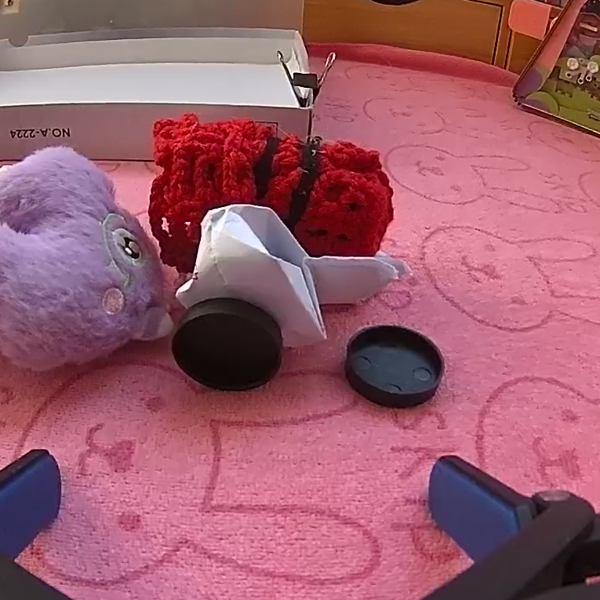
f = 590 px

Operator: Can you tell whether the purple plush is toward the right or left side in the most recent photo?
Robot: Left.
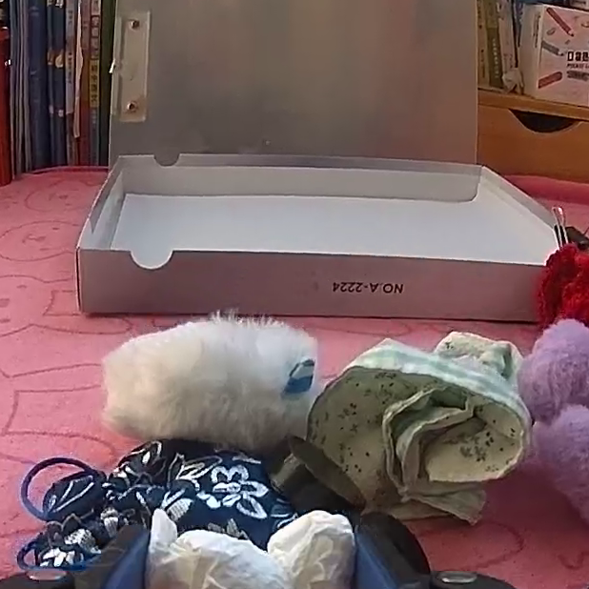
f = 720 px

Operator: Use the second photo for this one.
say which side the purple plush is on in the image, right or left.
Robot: Right.
